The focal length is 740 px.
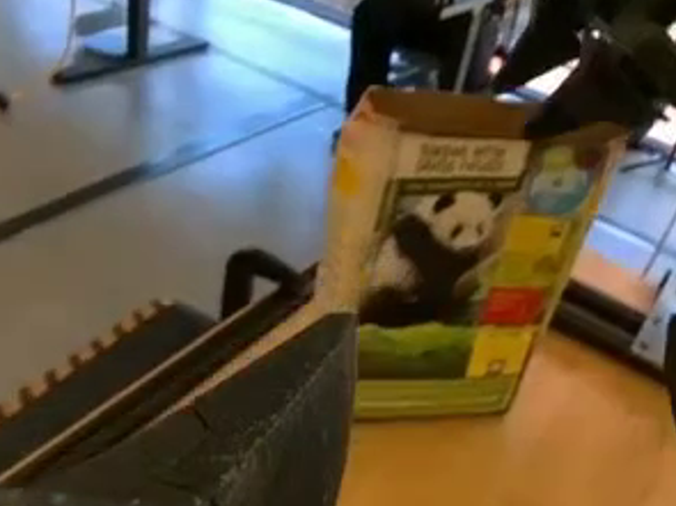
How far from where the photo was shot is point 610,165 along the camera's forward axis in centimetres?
49.0

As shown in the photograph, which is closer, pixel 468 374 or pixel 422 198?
pixel 422 198

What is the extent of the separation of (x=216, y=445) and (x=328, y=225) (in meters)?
0.448

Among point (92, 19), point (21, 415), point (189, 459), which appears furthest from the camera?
point (92, 19)

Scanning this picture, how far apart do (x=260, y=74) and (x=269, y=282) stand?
285.3cm

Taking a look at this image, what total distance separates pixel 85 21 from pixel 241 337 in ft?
10.340

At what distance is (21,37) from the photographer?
321.9 cm

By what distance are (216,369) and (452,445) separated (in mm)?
200

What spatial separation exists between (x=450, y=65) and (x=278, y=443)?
2.456 meters

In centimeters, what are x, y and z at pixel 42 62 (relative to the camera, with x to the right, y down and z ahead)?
(-115.8, -75.9, 307.4)

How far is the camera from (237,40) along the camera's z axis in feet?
12.180

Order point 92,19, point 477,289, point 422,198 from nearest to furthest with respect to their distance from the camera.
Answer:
point 422,198, point 477,289, point 92,19

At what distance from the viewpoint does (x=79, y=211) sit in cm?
232.3

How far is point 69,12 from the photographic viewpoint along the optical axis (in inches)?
138.29

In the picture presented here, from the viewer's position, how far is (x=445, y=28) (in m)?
2.364

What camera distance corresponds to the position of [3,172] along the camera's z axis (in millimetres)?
2429

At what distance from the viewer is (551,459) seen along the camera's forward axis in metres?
0.598

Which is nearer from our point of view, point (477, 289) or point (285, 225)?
point (477, 289)

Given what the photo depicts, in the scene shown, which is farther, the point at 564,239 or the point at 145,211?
the point at 145,211

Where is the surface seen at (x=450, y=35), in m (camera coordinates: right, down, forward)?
(0.368, -0.710, 2.361)

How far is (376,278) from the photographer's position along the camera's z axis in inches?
20.48

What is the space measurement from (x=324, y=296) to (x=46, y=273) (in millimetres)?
1689

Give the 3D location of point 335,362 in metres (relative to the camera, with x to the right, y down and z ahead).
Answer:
(0.000, 0.013, 0.091)
